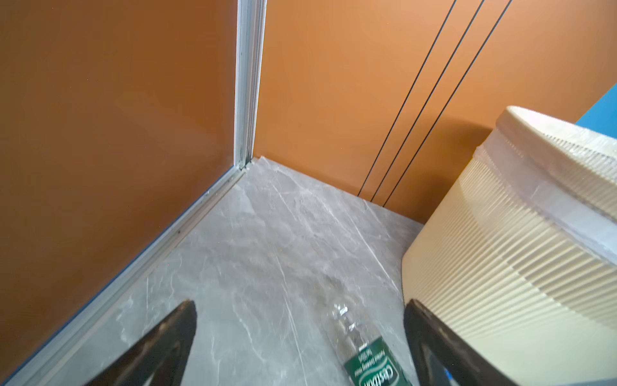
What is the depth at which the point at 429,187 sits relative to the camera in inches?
20.53

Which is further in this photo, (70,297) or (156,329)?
(70,297)

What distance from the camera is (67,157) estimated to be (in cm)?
23.0

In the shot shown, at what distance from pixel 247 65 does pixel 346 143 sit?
0.911ft

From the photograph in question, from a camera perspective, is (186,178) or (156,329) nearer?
(156,329)

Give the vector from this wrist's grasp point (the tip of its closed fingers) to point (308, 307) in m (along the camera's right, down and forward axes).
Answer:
(0.013, 0.125, 0.252)

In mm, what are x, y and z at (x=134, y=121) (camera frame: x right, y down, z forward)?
(-221, -84, 288)

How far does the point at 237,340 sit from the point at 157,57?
37.3 cm

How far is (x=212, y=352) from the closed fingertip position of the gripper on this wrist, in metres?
0.261

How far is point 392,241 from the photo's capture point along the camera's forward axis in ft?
1.600

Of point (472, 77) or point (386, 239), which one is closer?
point (472, 77)

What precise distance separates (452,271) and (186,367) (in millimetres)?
368

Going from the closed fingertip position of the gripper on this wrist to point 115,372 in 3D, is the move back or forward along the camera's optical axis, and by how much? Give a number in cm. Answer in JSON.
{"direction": "back", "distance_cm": 3.7}

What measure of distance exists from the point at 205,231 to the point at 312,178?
0.296 metres

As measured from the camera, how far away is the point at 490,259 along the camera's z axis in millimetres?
250

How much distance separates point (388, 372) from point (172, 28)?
0.493 metres

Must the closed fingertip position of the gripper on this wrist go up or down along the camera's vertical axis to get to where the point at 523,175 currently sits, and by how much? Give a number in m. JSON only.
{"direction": "up", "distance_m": 0.064}

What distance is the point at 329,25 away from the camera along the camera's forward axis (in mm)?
413

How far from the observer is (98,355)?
25.4 centimetres

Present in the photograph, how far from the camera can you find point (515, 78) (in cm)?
37.2

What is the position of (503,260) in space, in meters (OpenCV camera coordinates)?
(0.221, 0.072, 0.237)

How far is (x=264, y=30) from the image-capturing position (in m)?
0.453

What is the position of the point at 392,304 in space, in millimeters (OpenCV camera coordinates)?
(162, 190, 381)

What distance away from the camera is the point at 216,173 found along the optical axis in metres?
0.533

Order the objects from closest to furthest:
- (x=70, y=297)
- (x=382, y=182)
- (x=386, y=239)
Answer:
(x=70, y=297), (x=386, y=239), (x=382, y=182)

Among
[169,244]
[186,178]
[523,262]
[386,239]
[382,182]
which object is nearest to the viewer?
[523,262]

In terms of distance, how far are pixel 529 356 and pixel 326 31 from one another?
54.5 cm
